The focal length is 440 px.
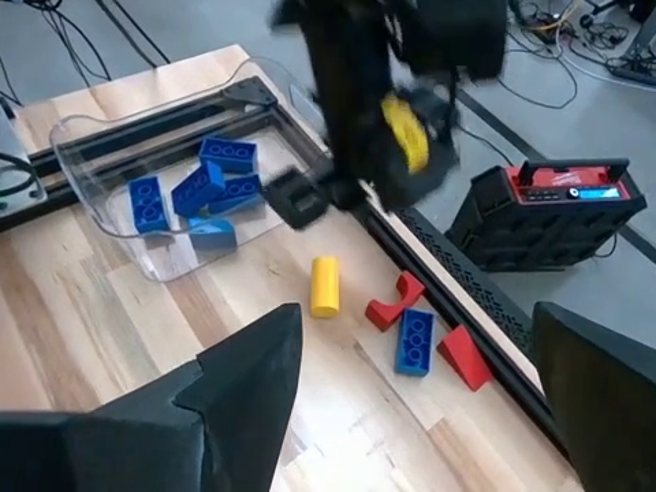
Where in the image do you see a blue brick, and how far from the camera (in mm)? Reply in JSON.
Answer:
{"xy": [412, 339], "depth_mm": 452}

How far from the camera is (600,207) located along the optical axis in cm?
121.8

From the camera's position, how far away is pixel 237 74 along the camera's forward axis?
644 millimetres

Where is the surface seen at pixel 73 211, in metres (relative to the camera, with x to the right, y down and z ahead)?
(-0.285, -0.039, 0.525)

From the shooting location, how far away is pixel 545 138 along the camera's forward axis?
191.7 centimetres

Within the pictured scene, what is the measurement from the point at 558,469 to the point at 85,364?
1.518 feet

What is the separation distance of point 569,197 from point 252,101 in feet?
3.237

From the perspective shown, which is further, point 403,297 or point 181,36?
point 181,36

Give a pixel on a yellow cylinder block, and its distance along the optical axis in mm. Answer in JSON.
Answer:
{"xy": [324, 287], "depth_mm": 465}

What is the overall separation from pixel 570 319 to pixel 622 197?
1.398 metres

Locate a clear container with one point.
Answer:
(135, 226)

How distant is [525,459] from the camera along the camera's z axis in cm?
40.7

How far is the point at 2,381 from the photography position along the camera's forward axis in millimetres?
424

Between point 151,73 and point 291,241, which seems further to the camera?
point 151,73

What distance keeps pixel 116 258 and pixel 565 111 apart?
2178 millimetres

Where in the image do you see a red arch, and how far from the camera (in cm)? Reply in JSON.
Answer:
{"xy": [405, 290], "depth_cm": 48.1}

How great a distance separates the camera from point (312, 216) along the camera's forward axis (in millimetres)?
346

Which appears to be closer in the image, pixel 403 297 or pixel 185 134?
pixel 403 297

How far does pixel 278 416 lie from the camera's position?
8.8 centimetres

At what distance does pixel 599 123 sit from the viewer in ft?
6.599

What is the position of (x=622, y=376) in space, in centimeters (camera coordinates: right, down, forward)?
(4.8, 2.1, 6.7)
